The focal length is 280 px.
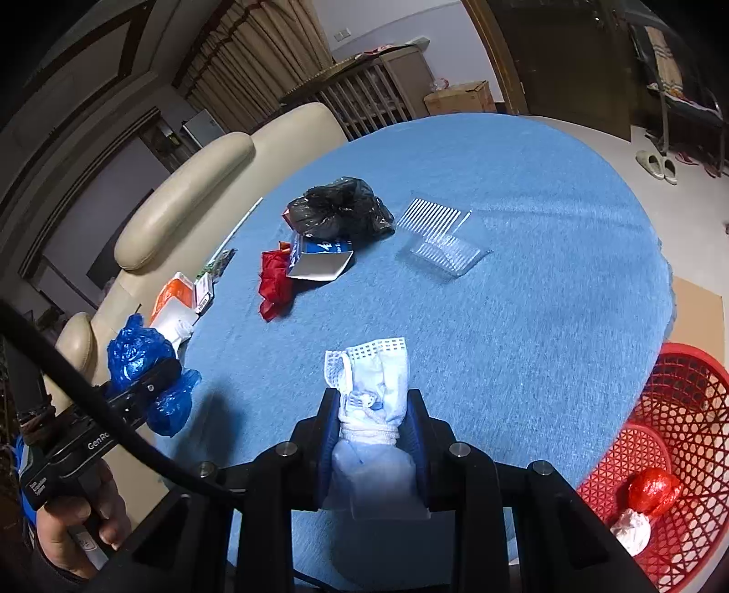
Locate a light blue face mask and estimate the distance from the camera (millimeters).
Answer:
(378, 383), 114 millimeters

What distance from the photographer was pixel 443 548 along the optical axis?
11.9 cm

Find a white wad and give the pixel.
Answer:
(631, 532)

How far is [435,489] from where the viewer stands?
0.065 m

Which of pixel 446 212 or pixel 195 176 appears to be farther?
pixel 195 176

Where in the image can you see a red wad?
(654, 491)

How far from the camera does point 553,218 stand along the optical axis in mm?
213

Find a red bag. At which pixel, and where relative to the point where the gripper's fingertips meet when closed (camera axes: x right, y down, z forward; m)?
(274, 283), offset (-0.101, -0.077, 0.154)

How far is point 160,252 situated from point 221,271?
255 mm

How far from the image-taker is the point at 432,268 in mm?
249

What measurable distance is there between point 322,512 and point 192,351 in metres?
0.359

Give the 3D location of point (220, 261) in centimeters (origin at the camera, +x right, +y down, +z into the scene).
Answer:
(-32.0, -12.9, 53.6)

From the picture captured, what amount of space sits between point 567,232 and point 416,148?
35.1 centimetres

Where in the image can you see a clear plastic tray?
[440,237]

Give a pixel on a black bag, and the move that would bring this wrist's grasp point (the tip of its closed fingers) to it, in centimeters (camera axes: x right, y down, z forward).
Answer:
(342, 210), offset (-2.8, -14.9, 13.9)

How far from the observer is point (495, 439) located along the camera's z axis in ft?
0.477

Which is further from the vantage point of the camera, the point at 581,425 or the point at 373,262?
the point at 373,262

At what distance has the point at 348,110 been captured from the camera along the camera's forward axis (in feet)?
5.809

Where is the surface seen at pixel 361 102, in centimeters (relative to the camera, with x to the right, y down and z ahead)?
(-5.5, -165.8, 165.4)

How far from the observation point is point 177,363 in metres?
0.182

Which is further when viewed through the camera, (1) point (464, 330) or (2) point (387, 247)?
(2) point (387, 247)

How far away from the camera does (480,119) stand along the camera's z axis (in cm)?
42.1

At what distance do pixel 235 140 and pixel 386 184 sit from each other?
571 millimetres
